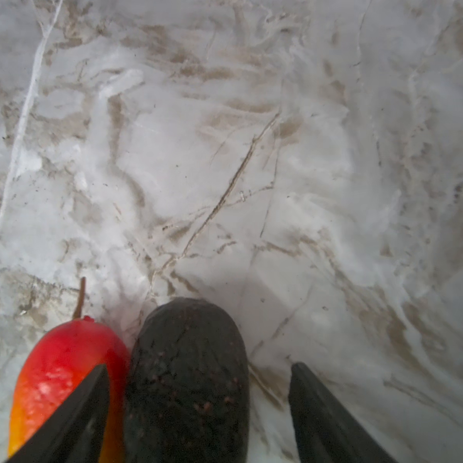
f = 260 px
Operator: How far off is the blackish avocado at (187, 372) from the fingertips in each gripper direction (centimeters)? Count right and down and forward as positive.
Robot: (-0.3, -1.2, -0.7)
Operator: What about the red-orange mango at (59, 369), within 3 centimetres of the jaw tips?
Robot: no
